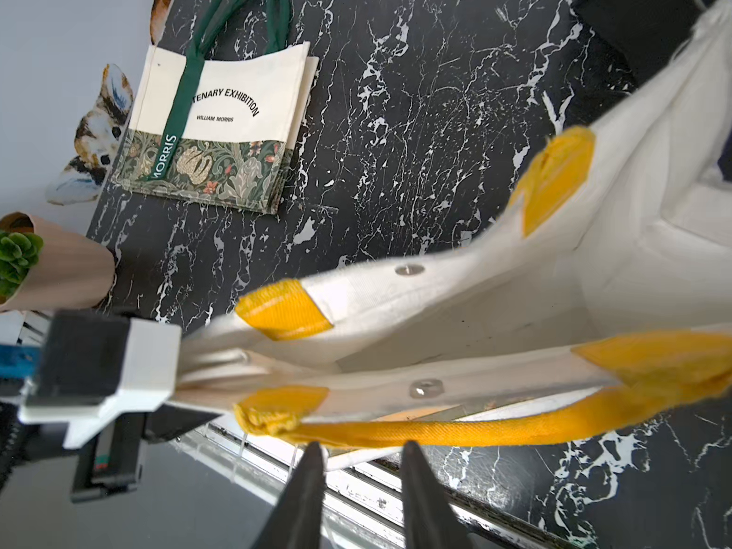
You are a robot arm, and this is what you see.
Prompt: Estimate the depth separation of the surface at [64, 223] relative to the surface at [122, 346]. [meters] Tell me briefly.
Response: 0.499 m more distance.

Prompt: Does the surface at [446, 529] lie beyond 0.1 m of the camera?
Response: no

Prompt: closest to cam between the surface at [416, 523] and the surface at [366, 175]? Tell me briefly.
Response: Looks like the surface at [416, 523].

